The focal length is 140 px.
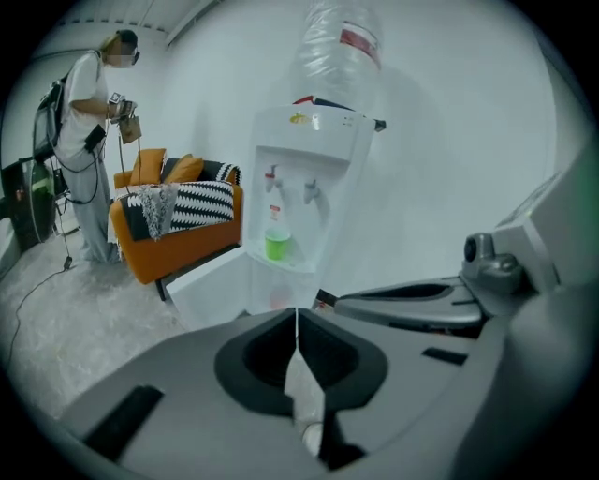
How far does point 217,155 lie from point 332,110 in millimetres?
955

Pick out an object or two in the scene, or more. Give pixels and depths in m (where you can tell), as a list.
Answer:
- standing person (90, 142)
- orange sofa (187, 250): 0.625 m
- dispenser (305, 187): 0.294 m
- door (210, 286): 0.399 m

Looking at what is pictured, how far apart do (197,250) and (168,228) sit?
0.255 meters

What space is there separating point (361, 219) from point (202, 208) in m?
0.730

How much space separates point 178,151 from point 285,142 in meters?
1.633

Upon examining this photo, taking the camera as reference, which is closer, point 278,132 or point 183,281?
point 278,132

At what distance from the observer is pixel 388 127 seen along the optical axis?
15.63 inches

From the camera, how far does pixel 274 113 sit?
0.270 metres

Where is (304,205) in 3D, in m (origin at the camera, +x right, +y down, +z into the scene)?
(0.017, -0.089, 0.365)

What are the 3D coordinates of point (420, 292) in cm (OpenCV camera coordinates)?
(9.4, 4.1, 8.4)

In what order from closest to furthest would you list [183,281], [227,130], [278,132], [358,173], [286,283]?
[358,173], [278,132], [183,281], [286,283], [227,130]

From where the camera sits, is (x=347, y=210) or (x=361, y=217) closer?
(x=347, y=210)

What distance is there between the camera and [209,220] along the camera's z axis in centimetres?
63.0

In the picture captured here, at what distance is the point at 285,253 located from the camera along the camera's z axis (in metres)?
0.438

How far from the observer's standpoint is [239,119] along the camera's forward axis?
2.200 feet

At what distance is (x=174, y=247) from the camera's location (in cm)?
54.5

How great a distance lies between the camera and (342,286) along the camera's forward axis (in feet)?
2.405

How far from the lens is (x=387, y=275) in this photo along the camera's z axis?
596 mm
